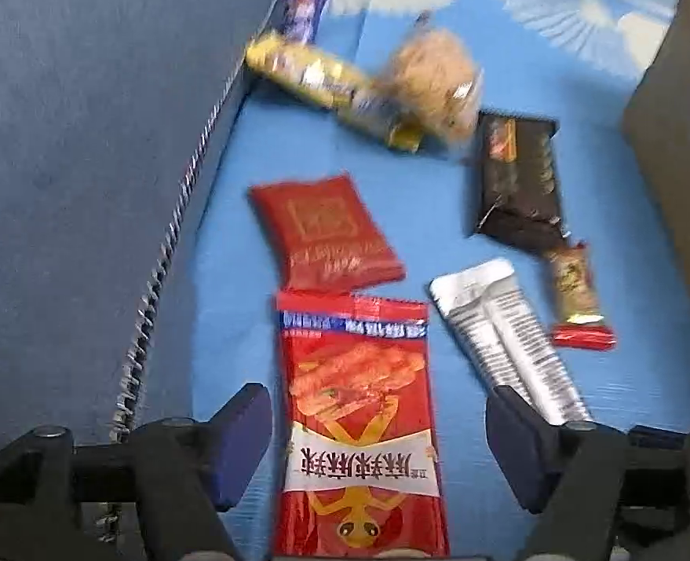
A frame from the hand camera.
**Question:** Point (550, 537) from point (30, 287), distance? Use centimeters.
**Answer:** About 11.8 centimetres

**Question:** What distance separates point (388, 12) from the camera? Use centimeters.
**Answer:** About 47.3 centimetres

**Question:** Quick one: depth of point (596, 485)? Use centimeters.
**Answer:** About 7.8 centimetres

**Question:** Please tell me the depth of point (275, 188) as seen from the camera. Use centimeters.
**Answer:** About 29.4 centimetres

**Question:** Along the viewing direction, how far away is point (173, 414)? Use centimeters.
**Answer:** About 20.1 centimetres

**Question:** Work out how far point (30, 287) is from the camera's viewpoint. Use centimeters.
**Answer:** About 12.2 centimetres

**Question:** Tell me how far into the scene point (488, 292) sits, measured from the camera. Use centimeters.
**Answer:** About 26.1 centimetres

